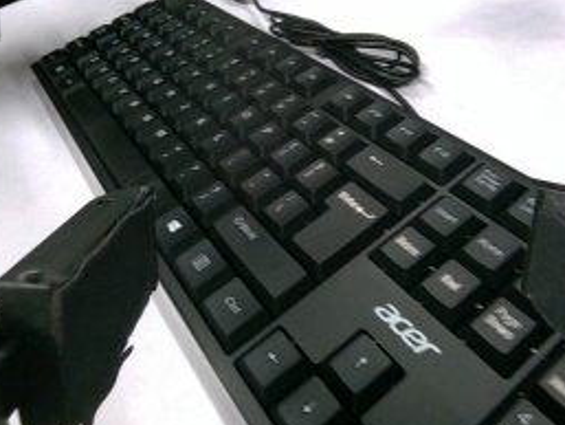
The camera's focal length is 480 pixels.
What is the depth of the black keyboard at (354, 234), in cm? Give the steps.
Real size ≈ 12.7 cm
Edges: (194, 332), (487, 154)
Size in pixels = √((487 - 194)² + (332 - 154)²) = 343 px
Distance from the camera = focal length · real size / size in pixels = 480 · 12.7 / 343 = 17.8 cm
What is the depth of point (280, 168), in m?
0.204
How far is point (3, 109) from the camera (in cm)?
33.1
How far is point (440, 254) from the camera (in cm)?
16.1
